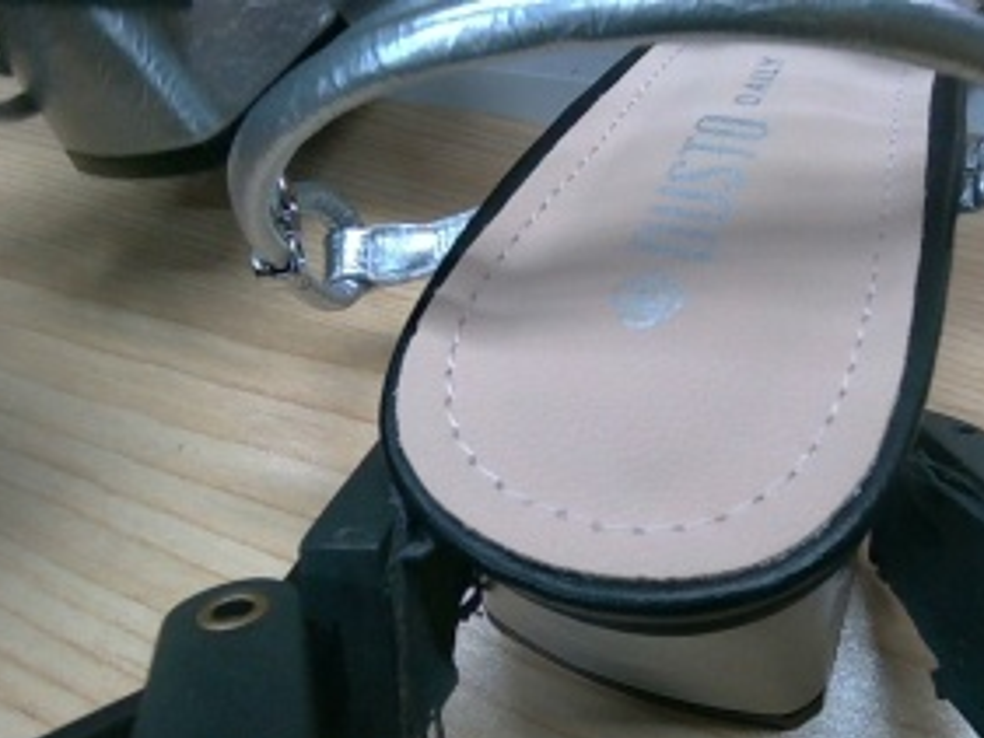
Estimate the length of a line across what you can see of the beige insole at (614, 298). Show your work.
Actual size ≈ 4.7 cm
Edges: (451, 277), (905, 338)
Size in pixels = √((905 − 451)² + (338 − 277)²) = 458 px
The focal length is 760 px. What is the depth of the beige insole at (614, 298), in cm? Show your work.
Distance from the camera = focal length × actual size ÷ size in pixels = 760 × 4.7 ÷ 458 = 7.8 cm
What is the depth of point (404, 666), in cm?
6.7
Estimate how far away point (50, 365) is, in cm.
16.1
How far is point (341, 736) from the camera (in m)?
0.067
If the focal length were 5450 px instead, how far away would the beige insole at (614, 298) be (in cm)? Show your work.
Distance from the camera = focal length × actual size ÷ size in pixels = 5450 × 4.7 ÷ 458 = 55.9 cm
